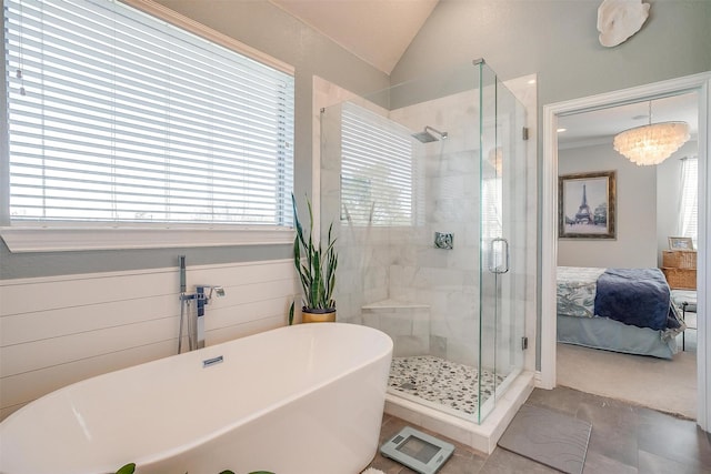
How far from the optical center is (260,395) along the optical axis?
187 centimetres

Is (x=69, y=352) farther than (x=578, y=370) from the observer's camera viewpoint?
No

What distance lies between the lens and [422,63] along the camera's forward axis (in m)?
3.20

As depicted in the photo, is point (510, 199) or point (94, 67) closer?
point (94, 67)

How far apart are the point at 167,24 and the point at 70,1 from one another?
0.41m

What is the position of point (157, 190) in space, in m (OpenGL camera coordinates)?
(-1.05, 0.25, -1.82)

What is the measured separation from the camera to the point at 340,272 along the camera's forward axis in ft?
9.06

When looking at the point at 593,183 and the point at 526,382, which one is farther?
the point at 593,183

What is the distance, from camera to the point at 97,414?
4.29ft

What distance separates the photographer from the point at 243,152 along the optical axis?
2223 millimetres

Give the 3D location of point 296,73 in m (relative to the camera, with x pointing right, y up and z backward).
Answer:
(-0.43, 1.18, -2.49)

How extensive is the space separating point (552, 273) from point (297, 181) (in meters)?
2.02

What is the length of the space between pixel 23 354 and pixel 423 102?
3.07 meters

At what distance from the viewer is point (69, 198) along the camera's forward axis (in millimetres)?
1542

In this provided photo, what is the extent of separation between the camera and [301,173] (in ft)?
8.35

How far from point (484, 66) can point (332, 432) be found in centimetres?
219

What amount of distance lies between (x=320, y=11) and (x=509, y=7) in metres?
1.48

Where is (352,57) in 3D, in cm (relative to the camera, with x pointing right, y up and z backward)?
(-2, 155, -298)

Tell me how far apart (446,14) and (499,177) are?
5.64 ft

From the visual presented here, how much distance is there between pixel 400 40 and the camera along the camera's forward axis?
319 centimetres

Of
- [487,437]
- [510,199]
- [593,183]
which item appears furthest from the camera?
[593,183]

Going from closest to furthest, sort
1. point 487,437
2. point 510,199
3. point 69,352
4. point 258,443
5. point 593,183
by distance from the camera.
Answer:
1. point 258,443
2. point 69,352
3. point 487,437
4. point 510,199
5. point 593,183

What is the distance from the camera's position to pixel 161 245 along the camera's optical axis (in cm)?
179
